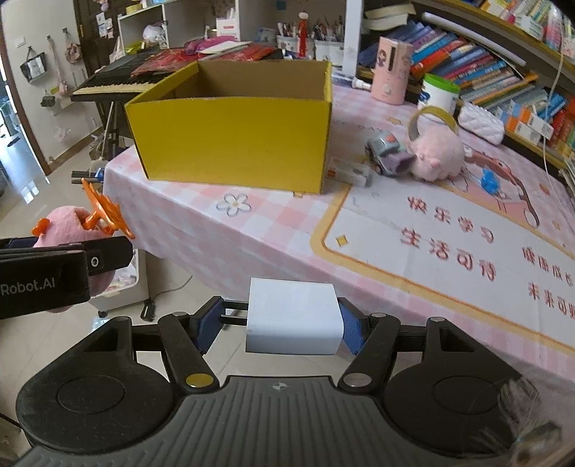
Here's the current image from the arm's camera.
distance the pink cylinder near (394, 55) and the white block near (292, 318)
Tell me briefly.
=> I'd say 60.8 cm.
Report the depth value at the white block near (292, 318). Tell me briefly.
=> The depth is 12.0 cm.
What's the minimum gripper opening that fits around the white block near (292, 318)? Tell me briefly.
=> Best guess: 4.5 cm.
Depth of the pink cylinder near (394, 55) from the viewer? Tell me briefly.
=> About 45.2 cm from the camera.
